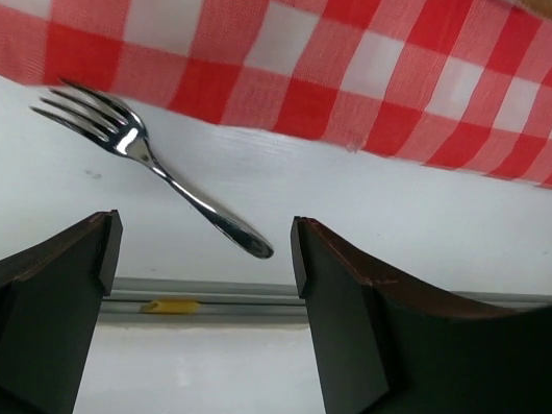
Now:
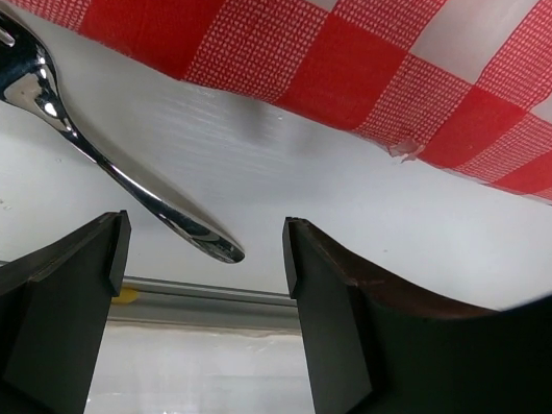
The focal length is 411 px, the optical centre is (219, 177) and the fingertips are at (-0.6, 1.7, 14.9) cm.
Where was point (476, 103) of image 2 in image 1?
[389, 110]
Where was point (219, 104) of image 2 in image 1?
[243, 139]
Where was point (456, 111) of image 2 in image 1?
[378, 117]
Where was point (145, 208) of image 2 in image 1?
[203, 217]
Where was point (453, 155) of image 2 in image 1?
[388, 146]
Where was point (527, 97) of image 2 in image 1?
[418, 102]
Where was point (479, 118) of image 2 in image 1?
[395, 119]
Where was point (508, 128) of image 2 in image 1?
[416, 123]
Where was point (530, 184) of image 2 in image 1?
[452, 159]
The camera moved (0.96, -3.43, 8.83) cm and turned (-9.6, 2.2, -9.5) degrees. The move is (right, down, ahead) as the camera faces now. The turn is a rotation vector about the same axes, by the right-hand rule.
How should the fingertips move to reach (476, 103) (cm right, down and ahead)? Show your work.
In image 1: (389, 110)
Lens distortion: small
Without the rotation = (389, 110) rotated by (9.6, -2.2, 9.5) degrees = (391, 68)
Parallax in x = 391 - 476 = -85 px
Pixels from centre = 391 - 219 = 172 px
Depth = (focal length × move right - pixels from centre × move ahead) / parallax = (411 × 0.96 - 172 × 8.83) / (-85) = (394.56 - 1518.76) / (-85) = -1124.2 / (-85) = 13.2 cm
Right of the camera = (x - centre x) × depth / focal length = (476 - 219) × 13.2 / 411 = 8.3 cm
Down from the camera = (y - centre y) × depth / focal length = (103 - 177) × 13.2 / 411 = -2.4 cm
From the fingertips = (right, down, depth) - fingertips = (8.3, -2.4, 13.2) - (-0.6, 1.7, 14.9) = (8.9, -4.1, -1.7) cm
Between the fingers? no
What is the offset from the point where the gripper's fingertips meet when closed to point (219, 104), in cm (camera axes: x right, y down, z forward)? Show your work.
In image 1: (243, 139)
Lens distortion: small
Without the rotation = (243, 139) rotated by (9.6, -2.2, 9.5) degrees = (240, 72)
Parallax in y = 72 - 104 = -32 px
Pixels from centre = 72 - 177 = -105 px
Depth = (focal length × move down - pixels from centre × move ahead) / parallax = (411 × (-3.43) - (-105) × 8.83) / (-32) = (-1409.73 - (-927.15)) / (-32) = -482.58 / (-32) = 15.1 cm
Right of the camera = (x - centre x) × depth / focal length = (219 - 219) × 15.1 / 411 = 0.0 cm
Down from the camera = (y - centre y) × depth / focal length = (104 - 177) × 15.1 / 411 = -2.7 cm
From the fingertips = (right, down, depth) - fingertips = (0.0, -2.7, 15.1) - (-0.6, 1.7, 14.9) = (0.6, -4.4, 0.2) cm
Between the fingers? no
